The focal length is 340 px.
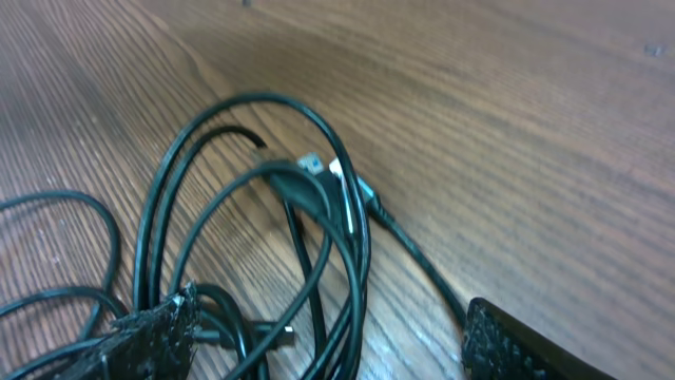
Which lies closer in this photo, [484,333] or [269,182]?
[484,333]

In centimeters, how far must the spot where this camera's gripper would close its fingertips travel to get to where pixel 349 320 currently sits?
4.0

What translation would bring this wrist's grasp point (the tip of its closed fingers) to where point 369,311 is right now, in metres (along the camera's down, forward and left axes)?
(0.017, 0.050, -0.015)

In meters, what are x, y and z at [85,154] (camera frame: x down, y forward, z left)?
(-0.021, 0.204, 0.150)

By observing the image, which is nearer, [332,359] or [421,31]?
[332,359]

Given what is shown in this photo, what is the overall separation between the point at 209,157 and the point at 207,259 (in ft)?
0.210

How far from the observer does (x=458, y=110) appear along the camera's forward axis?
211mm

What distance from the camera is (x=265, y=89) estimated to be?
0.756 ft

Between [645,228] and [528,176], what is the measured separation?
5.5 centimetres

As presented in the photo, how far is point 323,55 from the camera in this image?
25.0 cm

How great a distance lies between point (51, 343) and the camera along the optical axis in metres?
0.143

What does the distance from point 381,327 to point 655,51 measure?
0.271 m

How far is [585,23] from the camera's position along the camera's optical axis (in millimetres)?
259

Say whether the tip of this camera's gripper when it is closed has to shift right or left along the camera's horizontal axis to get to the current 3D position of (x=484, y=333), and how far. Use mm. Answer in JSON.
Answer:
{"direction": "right", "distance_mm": 37}

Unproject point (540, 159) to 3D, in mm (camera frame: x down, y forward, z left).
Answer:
(-16, 186, -113)

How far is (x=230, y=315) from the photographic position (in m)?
0.131

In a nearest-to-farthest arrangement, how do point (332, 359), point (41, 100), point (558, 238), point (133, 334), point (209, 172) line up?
point (133, 334), point (332, 359), point (558, 238), point (209, 172), point (41, 100)

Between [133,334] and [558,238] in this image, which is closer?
[133,334]

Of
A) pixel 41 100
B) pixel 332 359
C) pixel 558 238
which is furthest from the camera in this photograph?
pixel 41 100

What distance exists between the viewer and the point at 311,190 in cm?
15.6

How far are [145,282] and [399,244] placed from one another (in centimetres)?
11.4

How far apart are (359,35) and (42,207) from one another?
0.232 m

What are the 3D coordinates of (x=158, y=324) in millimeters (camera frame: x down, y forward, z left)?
(29, 74, 38)

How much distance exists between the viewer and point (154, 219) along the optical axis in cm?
17.2

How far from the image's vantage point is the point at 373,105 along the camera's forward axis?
0.217 meters

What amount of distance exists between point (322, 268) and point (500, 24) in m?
0.242

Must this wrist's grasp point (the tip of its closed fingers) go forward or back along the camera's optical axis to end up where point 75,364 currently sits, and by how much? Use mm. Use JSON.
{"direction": "back", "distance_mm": 36}
